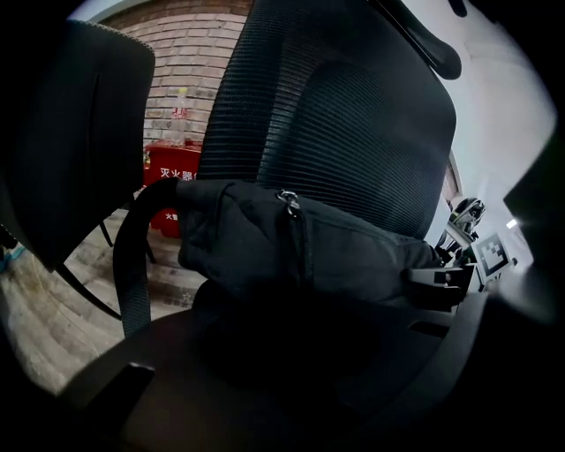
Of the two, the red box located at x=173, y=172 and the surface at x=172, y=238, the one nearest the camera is the red box located at x=173, y=172.
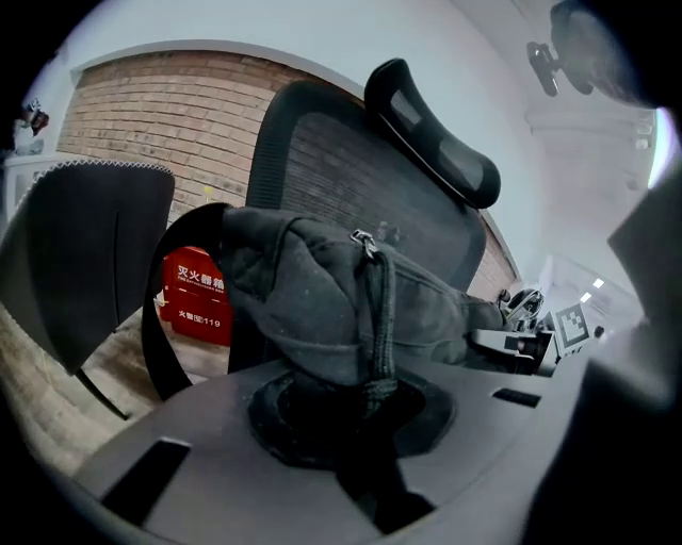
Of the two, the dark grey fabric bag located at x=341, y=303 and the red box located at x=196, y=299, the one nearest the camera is the dark grey fabric bag.
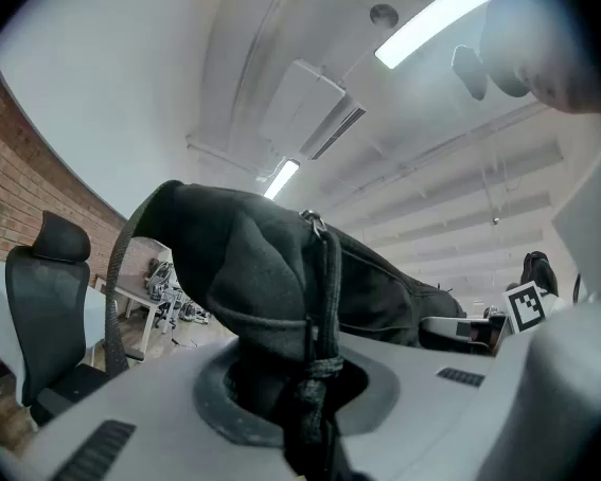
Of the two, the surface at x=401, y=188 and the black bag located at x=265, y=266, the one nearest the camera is the black bag located at x=265, y=266.
